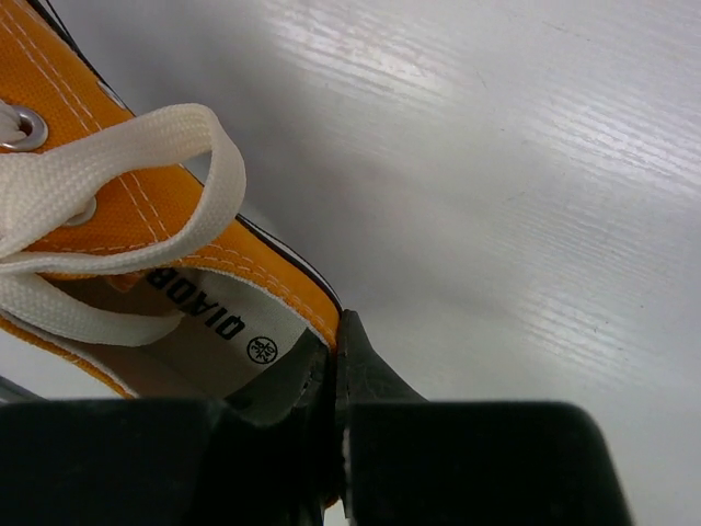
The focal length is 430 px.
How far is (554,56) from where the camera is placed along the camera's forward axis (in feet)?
0.552

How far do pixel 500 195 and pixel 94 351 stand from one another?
163mm

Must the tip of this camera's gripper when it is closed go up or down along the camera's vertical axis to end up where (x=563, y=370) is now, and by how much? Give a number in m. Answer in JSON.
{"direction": "down", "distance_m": 0.031}

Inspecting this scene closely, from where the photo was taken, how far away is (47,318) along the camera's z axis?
10.4 centimetres

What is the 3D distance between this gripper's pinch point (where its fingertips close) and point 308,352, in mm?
45

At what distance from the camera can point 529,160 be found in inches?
7.15

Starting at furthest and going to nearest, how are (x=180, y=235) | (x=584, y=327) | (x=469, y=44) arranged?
(x=584, y=327) > (x=469, y=44) > (x=180, y=235)

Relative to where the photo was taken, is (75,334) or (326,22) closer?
(75,334)

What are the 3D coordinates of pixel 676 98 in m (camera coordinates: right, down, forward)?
(0.122, -0.063, 0.162)

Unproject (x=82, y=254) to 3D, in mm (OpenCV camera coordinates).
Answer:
(-62, -3, 99)

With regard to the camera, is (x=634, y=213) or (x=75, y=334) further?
(x=634, y=213)

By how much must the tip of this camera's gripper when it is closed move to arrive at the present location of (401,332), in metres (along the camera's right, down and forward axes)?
(0.030, 0.015, 0.072)

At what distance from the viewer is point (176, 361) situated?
0.449 ft

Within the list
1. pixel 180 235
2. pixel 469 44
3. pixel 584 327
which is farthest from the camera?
pixel 584 327

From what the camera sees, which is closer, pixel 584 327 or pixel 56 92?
pixel 56 92

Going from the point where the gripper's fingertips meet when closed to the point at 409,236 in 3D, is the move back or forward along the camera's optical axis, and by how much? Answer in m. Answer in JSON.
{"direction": "forward", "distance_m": 0.056}

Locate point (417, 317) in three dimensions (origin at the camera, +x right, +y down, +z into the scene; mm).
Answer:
(33, 25, 217)

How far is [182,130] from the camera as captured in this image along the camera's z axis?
4.11 inches

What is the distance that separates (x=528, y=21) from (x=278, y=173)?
0.125 metres

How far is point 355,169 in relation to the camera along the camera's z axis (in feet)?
0.665

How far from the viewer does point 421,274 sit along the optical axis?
20.9cm

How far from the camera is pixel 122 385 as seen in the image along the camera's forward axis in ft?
0.399

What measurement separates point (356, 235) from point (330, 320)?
0.095 meters

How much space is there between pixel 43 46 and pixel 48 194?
4.2cm

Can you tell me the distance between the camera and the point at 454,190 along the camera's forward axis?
0.635 feet

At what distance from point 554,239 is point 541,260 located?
0.011 m

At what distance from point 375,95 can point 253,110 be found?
0.060 meters
